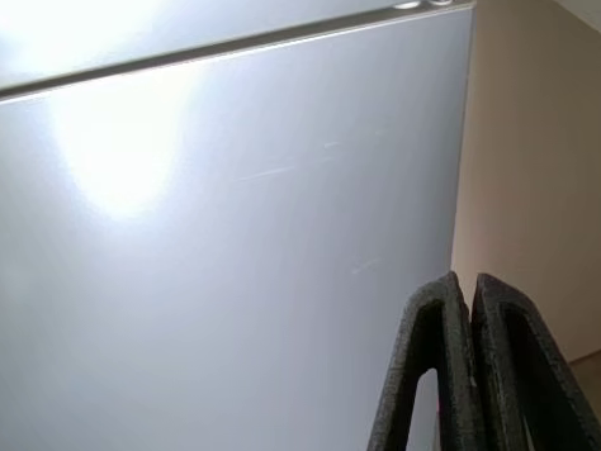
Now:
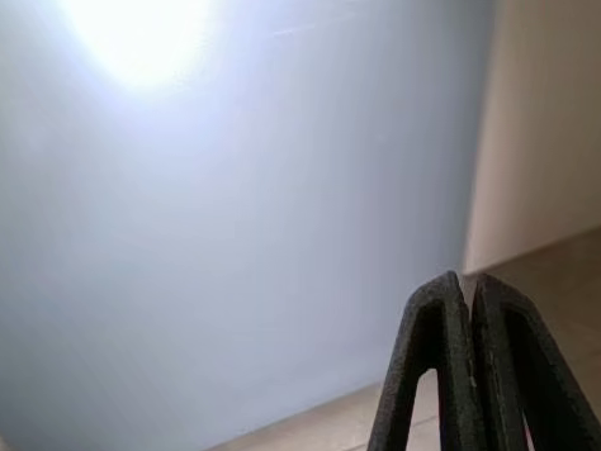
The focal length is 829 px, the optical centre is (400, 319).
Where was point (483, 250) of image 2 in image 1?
hidden
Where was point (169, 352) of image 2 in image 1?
out of view
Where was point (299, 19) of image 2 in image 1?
[275, 162]
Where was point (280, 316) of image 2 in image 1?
[255, 448]
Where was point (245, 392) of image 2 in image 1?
out of view
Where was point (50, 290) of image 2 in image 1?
[27, 421]
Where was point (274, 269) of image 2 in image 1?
[250, 400]
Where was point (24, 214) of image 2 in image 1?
[7, 344]
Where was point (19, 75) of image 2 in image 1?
[12, 211]
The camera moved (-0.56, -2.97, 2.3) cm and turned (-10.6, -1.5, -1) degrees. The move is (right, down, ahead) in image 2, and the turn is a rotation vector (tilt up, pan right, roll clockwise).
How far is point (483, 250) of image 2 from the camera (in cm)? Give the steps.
Same point in image 1: hidden, so can't triangulate
Depth by eye ~ 123.9 cm
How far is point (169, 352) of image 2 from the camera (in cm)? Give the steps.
Same point in image 1: out of view, so can't triangulate
Depth by eye ~ 97.0 cm
